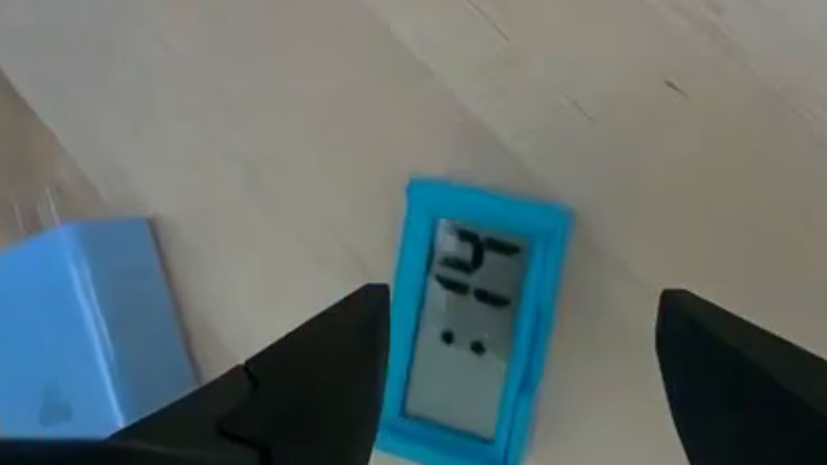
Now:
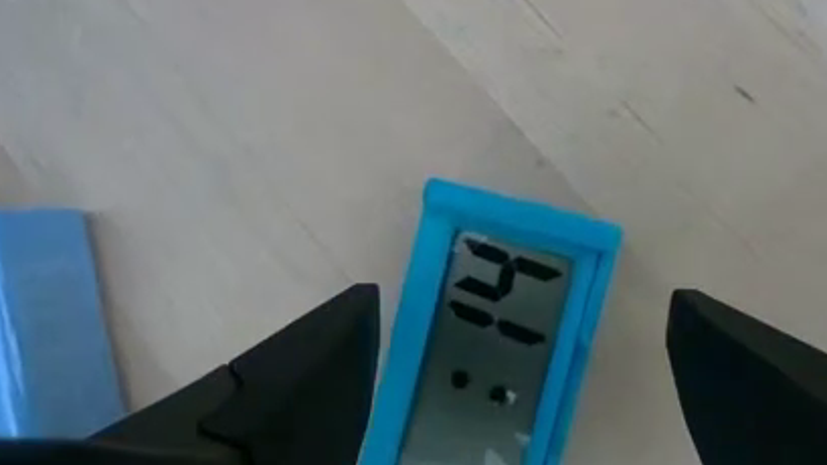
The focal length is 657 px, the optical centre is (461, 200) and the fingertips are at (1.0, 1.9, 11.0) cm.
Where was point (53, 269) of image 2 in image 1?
[128, 266]
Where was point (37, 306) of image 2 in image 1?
[118, 298]
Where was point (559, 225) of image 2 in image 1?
[517, 211]
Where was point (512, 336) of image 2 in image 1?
[485, 301]
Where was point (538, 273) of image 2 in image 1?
[503, 250]
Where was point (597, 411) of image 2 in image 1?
[558, 355]
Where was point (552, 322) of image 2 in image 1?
[517, 289]
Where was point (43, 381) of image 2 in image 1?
[129, 358]
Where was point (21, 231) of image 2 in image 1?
[101, 237]
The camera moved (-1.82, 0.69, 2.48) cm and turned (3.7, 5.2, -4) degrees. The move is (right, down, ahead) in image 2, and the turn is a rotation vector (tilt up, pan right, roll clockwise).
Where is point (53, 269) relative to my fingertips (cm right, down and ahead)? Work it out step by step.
Match in image 1: (128, 266)
Lens distortion: small
Without the rotation = (128, 266) rotated by (-3.7, -5.2, 4) degrees = (41, 287)
Shift in y = 287 − 269 = 18 px
Pixels from centre = 287 − 200 = 87 px
Depth = (focal length × move down − pixels from centre × move ahead) ÷ shift = (657 × 0.69 − 87 × 2.48) ÷ 18 = (453.33 − 215.76) ÷ 18 = 237.57 ÷ 18 = 13.2 cm
Right of the camera = (x − centre x) × depth ÷ focal length = (53 − 461) × 13.2 ÷ 657 = -8.2 cm
Down from the camera = (y − centre y) × depth ÷ focal length = (269 − 200) × 13.2 ÷ 657 = 1.4 cm
From the fingertips = (right, down, depth) − fingertips = (-8.2, 1.4, 13.2) − (1.0, 1.9, 11.0) = (-9.2, -0.5, 2.2) cm
Between the fingers? no
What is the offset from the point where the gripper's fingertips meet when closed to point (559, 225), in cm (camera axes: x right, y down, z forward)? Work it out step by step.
Match in image 1: (517, 211)
Lens distortion: small
Without the rotation = (517, 211) rotated by (-3.7, -5.2, 4) degrees = (455, 255)
Shift in x = 455 − 559 = -104 px
Pixels from centre = 455 − 461 = -6 px
Depth = (focal length × move right − pixels from centre × move ahead) ÷ shift = (657 × (-1.82) − (-6) × 2.48) ÷ (-104) = (-1195.74 − (-14.88)) ÷ (-104) = -1180.86 ÷ (-104) = 11.4 cm
Right of the camera = (x − centre x) × depth ÷ focal length = (559 − 461) × 11.4 ÷ 657 = 1.7 cm
Down from the camera = (y − centre y) × depth ÷ focal length = (225 − 200) × 11.4 ÷ 657 = 0.4 cm
From the fingertips = (right, down, depth) − fingertips = (1.7, 0.4, 11.4) − (1.0, 1.9, 11.0) = (0.7, -1.5, 0.4) cm
Between the fingers? maybe
